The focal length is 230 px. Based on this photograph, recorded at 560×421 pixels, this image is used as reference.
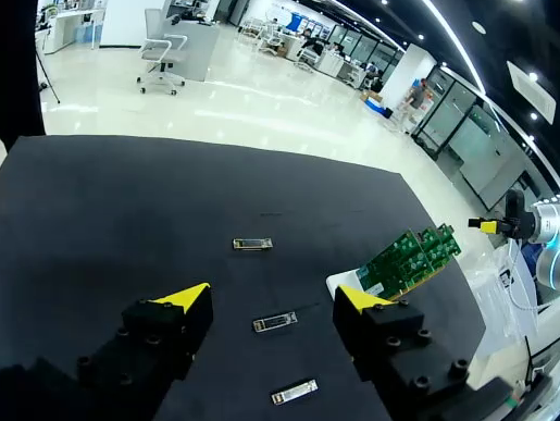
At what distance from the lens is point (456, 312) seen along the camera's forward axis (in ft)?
1.413

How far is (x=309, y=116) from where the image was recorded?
299.4cm

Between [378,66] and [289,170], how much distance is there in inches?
265.98

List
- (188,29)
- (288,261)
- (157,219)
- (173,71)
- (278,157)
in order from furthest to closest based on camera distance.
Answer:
(173,71), (188,29), (278,157), (288,261), (157,219)

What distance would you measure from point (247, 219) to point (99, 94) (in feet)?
7.947

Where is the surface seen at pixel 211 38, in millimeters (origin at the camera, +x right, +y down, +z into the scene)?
(-807, -2006, 2039)

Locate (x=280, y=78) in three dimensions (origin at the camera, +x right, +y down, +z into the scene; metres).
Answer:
(0.000, -2.401, 3.697)

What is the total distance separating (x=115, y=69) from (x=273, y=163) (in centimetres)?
307.7

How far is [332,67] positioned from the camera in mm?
5099

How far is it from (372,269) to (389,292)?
0.044 metres

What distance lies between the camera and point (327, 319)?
0.993 feet

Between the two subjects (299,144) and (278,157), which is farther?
(299,144)

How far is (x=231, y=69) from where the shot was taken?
3177 millimetres

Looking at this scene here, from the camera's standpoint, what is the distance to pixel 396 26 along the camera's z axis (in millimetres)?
3663

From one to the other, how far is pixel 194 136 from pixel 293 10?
5187 millimetres

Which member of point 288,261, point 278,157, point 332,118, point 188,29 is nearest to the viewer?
point 288,261

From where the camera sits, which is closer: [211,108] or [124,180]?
[124,180]

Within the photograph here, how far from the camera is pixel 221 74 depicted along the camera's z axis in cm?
285.2

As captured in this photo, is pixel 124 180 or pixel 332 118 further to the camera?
pixel 332 118

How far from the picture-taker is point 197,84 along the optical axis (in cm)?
237.1

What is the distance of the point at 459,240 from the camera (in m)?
2.535

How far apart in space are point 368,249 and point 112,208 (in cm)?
45.8

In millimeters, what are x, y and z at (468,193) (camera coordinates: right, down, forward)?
(4359, -358, 3970)
